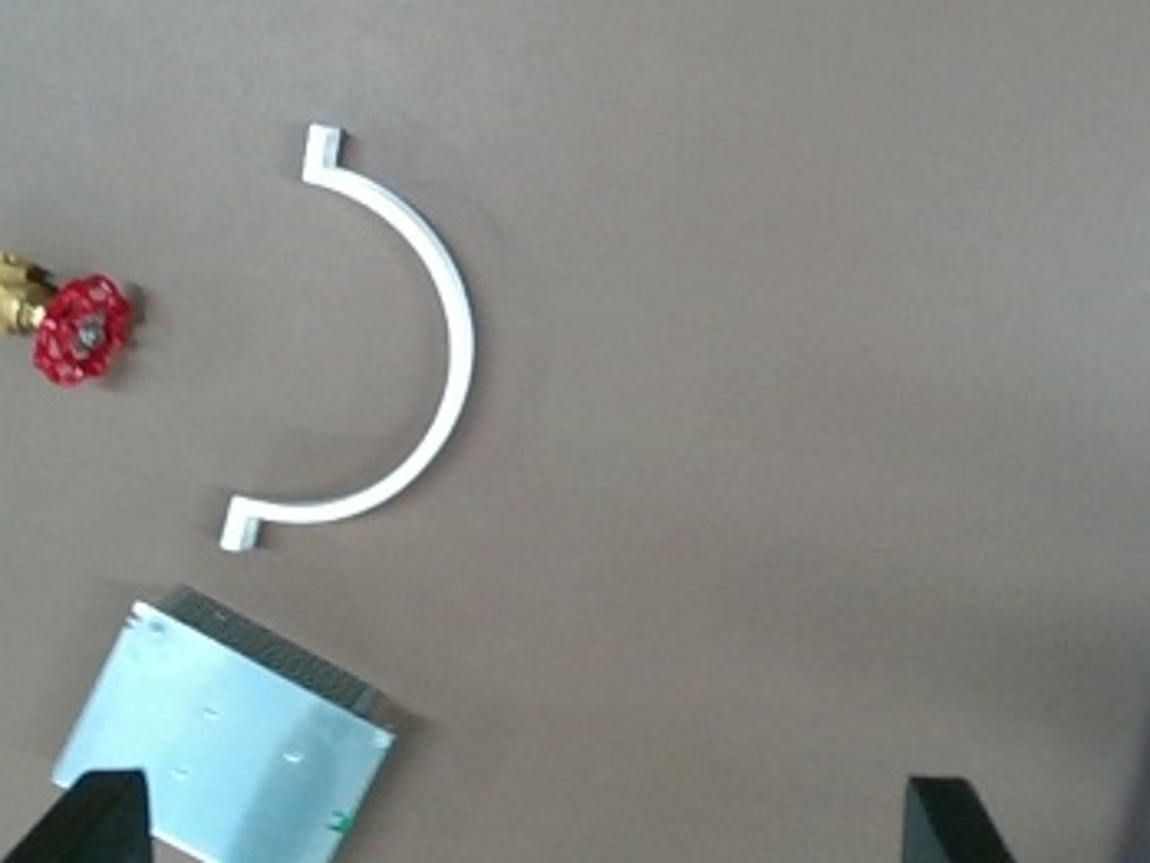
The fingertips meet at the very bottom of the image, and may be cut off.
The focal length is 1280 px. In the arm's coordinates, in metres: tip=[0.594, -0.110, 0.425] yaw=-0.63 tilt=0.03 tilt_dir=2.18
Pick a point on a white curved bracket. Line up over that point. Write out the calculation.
White curved bracket: at (321, 153)
Spot straight below the gripper: (612, 424)
Error right in the picture ≈ -0.126 m
Error up in the picture ≈ 0.126 m
Picture right, in the arm's axes = (cos(yaw), sin(yaw)) = (cos(-0.63), sin(-0.63)) = (0.808, -0.589)
Picture up, in the arm's axes = (-sin(yaw), cos(yaw)) = (0.589, 0.808)
Move = error right × picture right + error up × picture up = -0.126 × (0.808, -0.589) + 0.126 × (0.589, 0.808) = (-0.028, 0.176) m
Target = tip + move = (0.594, -0.110) + (-0.028, 0.176) = (0.566, 0.066) m
Distance to move = √((-0.028)² + 0.176²) = 0.178 m
Already lined up (within 0.02 m)? 0.178 ≥ 0.02, so no
